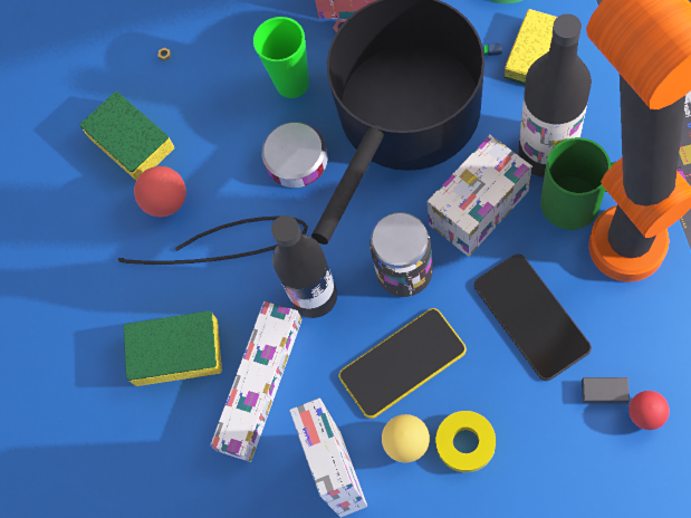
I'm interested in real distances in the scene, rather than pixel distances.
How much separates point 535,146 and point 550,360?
0.873ft

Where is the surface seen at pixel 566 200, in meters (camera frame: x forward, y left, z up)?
(1.263, -0.268, 0.071)

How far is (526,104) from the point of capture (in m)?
1.242

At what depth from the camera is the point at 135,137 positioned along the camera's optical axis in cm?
141.8

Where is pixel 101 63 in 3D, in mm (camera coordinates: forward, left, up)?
(1509, 347, 279)

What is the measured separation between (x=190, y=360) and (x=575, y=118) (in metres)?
0.551

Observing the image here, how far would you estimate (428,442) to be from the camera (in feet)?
4.052

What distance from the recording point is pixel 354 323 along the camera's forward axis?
1.332m

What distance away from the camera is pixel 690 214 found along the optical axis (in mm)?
2087

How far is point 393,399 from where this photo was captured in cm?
128.4

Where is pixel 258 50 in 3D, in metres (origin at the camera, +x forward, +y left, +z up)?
(1.355, 0.112, 0.268)

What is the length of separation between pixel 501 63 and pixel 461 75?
59mm

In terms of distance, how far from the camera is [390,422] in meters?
1.238

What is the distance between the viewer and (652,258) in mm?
1282

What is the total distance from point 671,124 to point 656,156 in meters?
0.072

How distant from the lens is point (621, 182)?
1.143 m

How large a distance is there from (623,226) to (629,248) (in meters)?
0.054

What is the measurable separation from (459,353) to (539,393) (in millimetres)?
110
